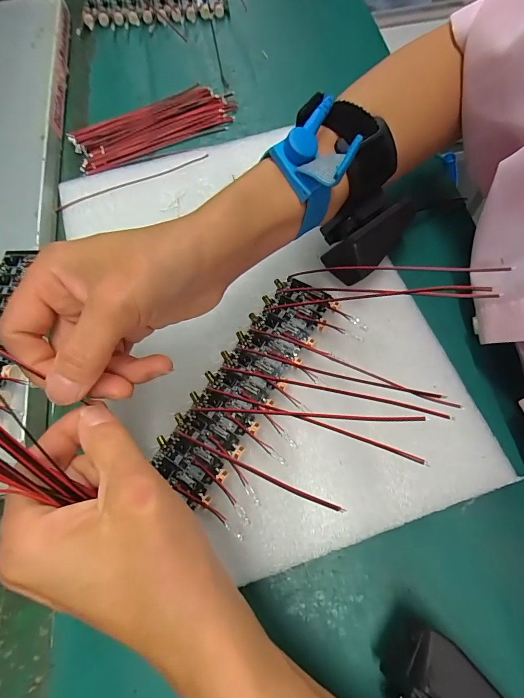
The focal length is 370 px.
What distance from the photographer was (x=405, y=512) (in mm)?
196

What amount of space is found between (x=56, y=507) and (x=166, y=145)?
0.311 meters

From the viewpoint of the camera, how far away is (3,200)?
0.310 meters

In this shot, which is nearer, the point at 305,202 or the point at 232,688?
the point at 232,688

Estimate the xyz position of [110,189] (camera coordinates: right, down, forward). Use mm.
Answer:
(-122, -129, 300)

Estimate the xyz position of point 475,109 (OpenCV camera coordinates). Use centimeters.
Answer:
(12.0, -13.5, 21.0)

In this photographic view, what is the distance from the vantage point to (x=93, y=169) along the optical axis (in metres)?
0.324

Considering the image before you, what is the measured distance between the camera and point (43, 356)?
163 millimetres

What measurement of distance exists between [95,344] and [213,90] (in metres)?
0.327

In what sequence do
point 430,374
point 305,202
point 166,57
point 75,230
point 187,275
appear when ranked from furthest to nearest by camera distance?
point 166,57 > point 75,230 > point 430,374 > point 305,202 > point 187,275

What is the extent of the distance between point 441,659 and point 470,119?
0.891 feet

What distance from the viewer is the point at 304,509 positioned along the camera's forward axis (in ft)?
0.648

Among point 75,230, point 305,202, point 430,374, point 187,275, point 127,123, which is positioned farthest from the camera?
point 127,123

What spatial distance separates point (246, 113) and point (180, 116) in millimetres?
61

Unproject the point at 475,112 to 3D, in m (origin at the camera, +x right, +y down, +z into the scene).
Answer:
(0.121, -0.134, 0.211)

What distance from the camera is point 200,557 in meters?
0.129

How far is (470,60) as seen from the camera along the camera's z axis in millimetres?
201

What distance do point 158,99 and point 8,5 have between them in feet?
0.782

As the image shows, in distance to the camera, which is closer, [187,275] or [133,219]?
[187,275]

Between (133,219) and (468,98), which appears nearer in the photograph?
(468,98)

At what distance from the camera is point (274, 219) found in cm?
18.8

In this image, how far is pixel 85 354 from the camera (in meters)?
0.151

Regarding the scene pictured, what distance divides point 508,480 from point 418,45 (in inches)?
10.06
